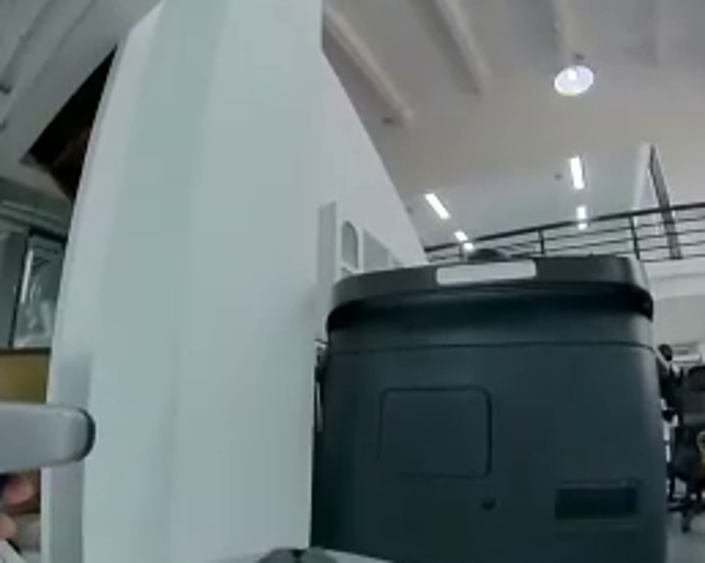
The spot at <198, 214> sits 0.4 m from the camera.
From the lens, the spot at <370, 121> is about 5.9 m away.
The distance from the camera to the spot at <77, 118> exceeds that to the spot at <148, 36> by 0.5 m.
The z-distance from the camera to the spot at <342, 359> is 0.6 m.
